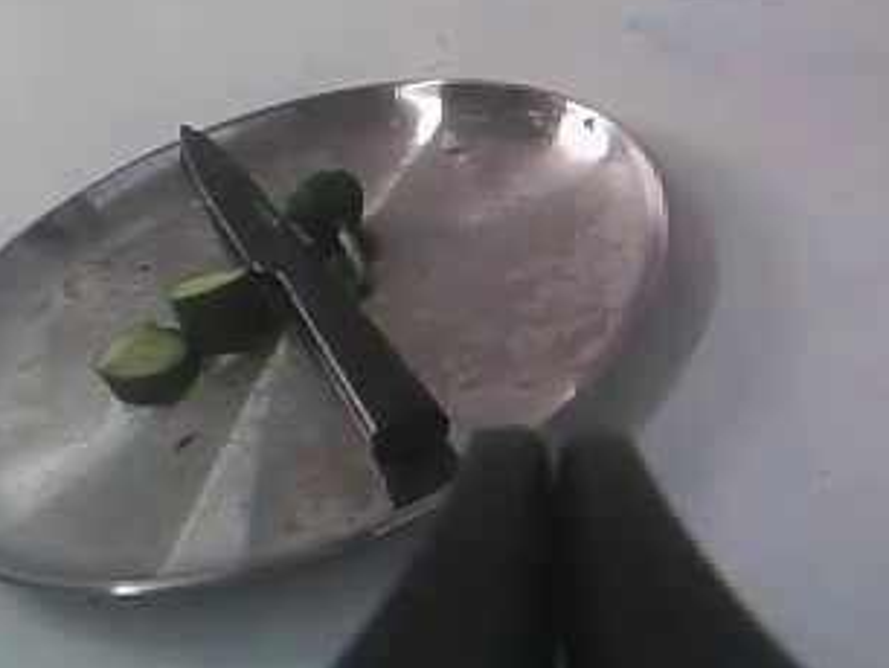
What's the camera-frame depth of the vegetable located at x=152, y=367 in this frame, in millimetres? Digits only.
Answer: 470
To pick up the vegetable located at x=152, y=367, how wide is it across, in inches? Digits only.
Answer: 1.1
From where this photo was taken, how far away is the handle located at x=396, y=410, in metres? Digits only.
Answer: 0.404
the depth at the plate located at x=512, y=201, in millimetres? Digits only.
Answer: 525
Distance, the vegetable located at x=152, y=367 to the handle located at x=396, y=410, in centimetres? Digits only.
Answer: 10.8
